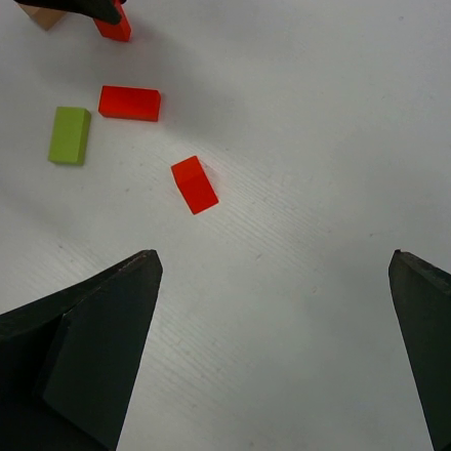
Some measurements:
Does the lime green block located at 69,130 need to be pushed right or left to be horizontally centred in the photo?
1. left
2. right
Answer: 2
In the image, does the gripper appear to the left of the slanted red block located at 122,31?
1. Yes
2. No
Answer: 2
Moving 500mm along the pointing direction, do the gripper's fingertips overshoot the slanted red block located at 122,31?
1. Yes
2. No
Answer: 1
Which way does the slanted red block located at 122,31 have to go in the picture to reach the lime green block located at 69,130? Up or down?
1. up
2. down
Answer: 2
